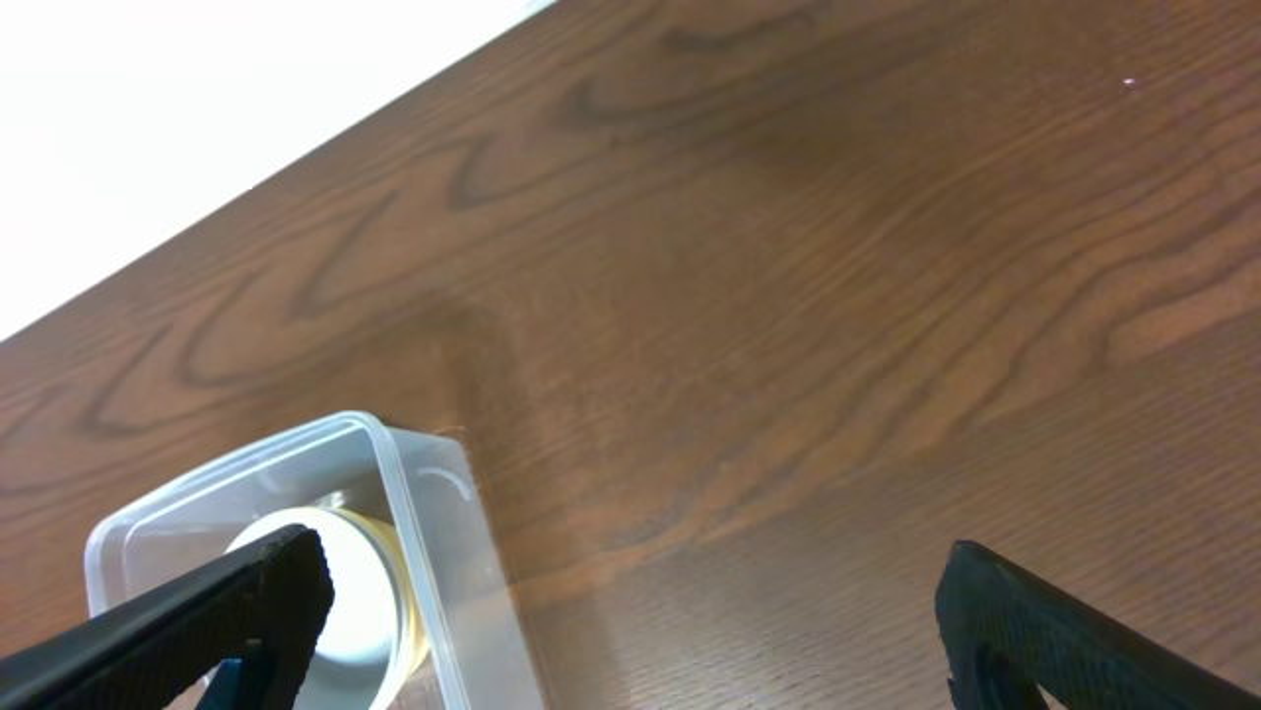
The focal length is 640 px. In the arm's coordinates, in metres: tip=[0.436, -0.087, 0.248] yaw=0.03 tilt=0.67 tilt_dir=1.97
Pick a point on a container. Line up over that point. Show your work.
Container: pixel (351, 464)
Going straight down, the gripper lands at: (758, 506)
Offset right in the picture: about -0.223 m
Offset up in the picture: about 0.020 m
Picture right, in the arm's axes = (cos(yaw), sin(yaw)) = (cos(0.03), sin(0.03)) = (1.000, 0.030)
Picture up, in the arm's axes = (-sin(yaw), cos(yaw)) = (-0.030, 1.000)
Move = offset right * picture right + offset up * picture up = -0.223 * (1.000, 0.030) + 0.020 * (-0.030, 1.000) = (-0.224, 0.013) m
Target = tip + move = (0.436, -0.087) + (-0.224, 0.013) = (0.212, -0.074) m
Length of the move = sqrt((-0.224)^2 + 0.013^2) = 0.224 m
Lined up before the move (within 0.02 m)? 0.224 >= 0.02, so no
